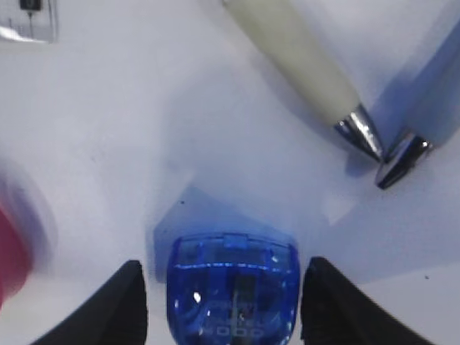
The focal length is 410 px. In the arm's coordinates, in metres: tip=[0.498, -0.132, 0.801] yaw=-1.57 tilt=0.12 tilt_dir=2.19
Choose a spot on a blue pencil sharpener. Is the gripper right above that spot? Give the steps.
Blue pencil sharpener: at (234, 283)
Going straight down, the gripper lands at: (221, 270)
Offset right in the picture ≈ 0.004 m
Offset up in the picture ≈ 0.006 m, ignoring height (the point only appears below the landing spot because of the viewpoint)
Picture right, in the arm's axes = (cos(yaw), sin(yaw)) = (cos(-1.57), sin(-1.57)) = (0.001, -1.000)
Picture up, in the arm's axes = (-sin(yaw), cos(yaw)) = (1.000, 0.001)
Move = offset right × picture right + offset up × picture up = 0.004 × (0.001, -1.000) + 0.006 × (1.000, 0.001) = (0.006, -0.004) m
Goal = tip + move = (0.498, -0.132) + (0.006, -0.004) = (0.504, -0.136) m
Distance to move = √(0.006² + (-0.004)²) = 0.007 m
Lined up (within 0.02 m)? 0.007 < 0.02, so yes
